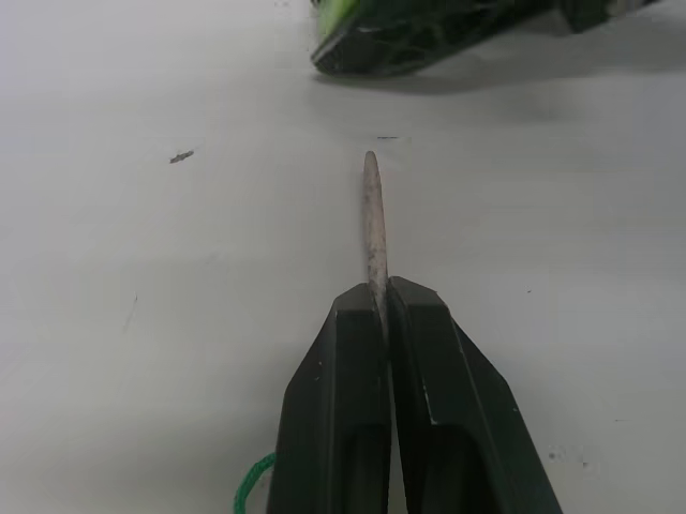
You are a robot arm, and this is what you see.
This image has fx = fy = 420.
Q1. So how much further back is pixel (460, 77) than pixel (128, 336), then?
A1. 26 mm

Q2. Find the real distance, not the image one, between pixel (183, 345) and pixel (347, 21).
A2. 95 mm

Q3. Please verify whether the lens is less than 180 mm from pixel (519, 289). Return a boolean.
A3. True

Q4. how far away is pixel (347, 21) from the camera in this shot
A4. 113 mm

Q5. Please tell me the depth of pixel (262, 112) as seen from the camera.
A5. 132 mm

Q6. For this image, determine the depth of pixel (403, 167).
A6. 118 mm

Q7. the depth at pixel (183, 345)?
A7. 102 mm

